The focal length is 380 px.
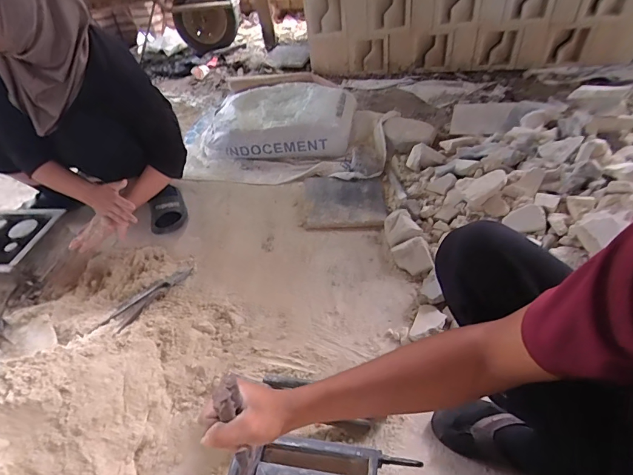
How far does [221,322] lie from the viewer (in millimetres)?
926

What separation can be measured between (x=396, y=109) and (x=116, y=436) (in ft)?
4.850

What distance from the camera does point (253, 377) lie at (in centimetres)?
81.2

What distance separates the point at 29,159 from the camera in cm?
98.7

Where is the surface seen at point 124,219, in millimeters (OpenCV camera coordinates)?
(-485, -45, 956)

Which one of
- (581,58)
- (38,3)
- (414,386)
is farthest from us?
(581,58)

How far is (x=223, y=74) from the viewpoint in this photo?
2.018 metres

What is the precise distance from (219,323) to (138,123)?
22.58 inches

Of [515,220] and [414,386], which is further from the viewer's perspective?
[515,220]

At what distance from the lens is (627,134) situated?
1295 millimetres

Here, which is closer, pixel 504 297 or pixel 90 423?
pixel 504 297

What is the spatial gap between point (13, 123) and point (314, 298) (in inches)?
33.74

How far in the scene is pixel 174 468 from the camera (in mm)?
715

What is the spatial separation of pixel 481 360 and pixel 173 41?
8.734 feet

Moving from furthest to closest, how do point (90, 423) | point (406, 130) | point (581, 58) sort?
point (581, 58), point (406, 130), point (90, 423)

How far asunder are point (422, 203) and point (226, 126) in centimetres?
78.0

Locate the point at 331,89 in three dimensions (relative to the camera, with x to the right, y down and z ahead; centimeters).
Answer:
(6.1, -60.4, 154.2)

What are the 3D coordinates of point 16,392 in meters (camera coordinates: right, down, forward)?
(-0.487, 0.252, 0.614)

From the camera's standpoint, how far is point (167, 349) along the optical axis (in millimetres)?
831

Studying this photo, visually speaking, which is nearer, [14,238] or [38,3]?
[38,3]

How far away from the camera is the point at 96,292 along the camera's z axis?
1.011 meters

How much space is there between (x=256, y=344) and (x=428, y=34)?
1.796m

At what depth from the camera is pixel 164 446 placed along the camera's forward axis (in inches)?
28.67
